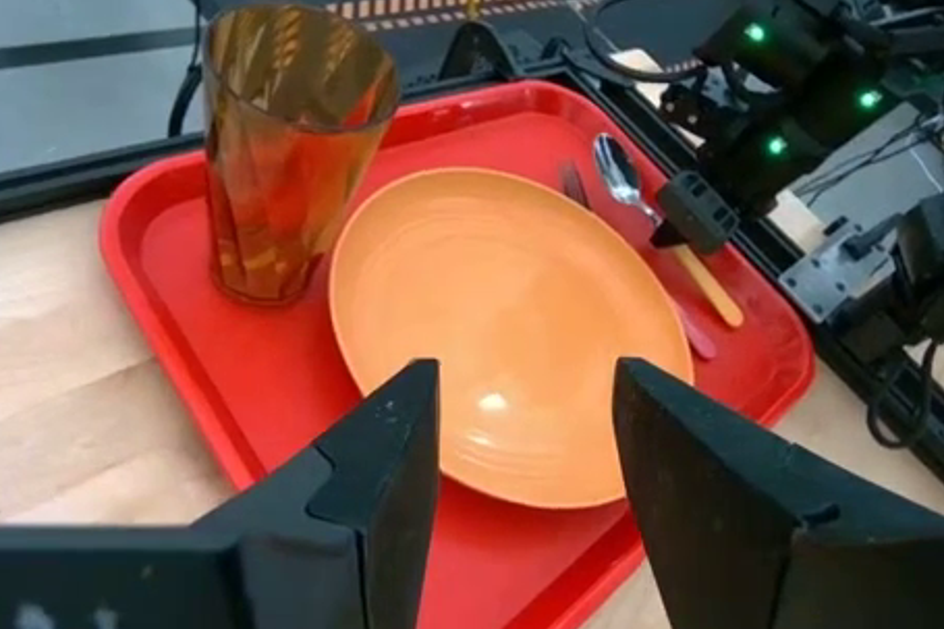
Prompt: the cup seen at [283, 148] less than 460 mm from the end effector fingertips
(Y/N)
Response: Y.

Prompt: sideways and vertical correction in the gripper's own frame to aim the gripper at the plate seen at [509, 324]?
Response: Right by 1.9 cm, down by 12.8 cm.

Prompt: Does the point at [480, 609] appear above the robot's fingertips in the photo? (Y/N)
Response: N.

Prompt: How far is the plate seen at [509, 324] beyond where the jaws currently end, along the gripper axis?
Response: Approx. 32.0 cm.

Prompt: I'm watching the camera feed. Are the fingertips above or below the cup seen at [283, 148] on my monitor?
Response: Below.

